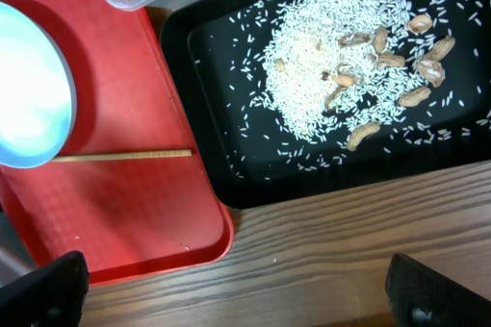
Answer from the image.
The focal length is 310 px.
Q: If I push the chopstick @ (140, 155) from its right side, will it move away from the centre or toward the centre of the photo?
A: away from the centre
Q: If the chopstick @ (140, 155) were moved farther out on its current side of the gripper, which way would it go in the image, left or right?
A: left
